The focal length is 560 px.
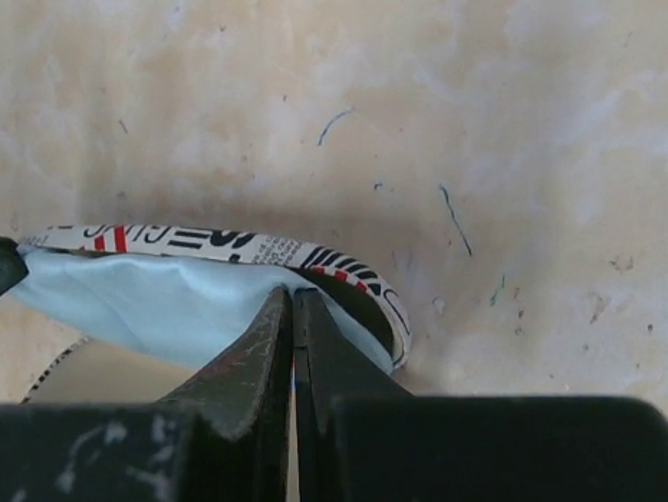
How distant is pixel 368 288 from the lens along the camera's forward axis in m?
0.151

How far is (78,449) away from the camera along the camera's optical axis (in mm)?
32

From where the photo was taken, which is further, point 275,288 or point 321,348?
point 275,288

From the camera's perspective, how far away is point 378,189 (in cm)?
19.4

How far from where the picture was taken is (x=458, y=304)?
18.6 centimetres

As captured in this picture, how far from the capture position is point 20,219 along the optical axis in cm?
28.0

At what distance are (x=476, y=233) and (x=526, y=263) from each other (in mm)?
18

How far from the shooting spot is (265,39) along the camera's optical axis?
209mm

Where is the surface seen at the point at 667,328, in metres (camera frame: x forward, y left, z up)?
(0.161, -0.093, -0.022)

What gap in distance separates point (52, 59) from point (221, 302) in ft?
0.577

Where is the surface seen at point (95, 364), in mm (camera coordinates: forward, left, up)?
(238, 102, -48)

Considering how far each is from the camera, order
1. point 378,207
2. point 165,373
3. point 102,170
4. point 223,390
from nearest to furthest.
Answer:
point 223,390 → point 378,207 → point 165,373 → point 102,170

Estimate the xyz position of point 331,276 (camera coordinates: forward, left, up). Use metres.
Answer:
(0.149, 0.001, -0.007)

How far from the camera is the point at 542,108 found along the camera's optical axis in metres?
0.169

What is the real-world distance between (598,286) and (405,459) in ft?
0.503

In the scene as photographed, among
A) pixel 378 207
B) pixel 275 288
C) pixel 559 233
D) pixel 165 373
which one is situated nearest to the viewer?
pixel 275 288

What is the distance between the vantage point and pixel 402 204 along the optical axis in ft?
0.628

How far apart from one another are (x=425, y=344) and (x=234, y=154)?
102 mm

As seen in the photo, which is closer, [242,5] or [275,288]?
[275,288]

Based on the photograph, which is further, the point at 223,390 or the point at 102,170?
the point at 102,170

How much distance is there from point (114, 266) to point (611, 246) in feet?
0.501

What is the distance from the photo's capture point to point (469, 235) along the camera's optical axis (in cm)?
18.3

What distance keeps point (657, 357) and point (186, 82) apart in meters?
0.193
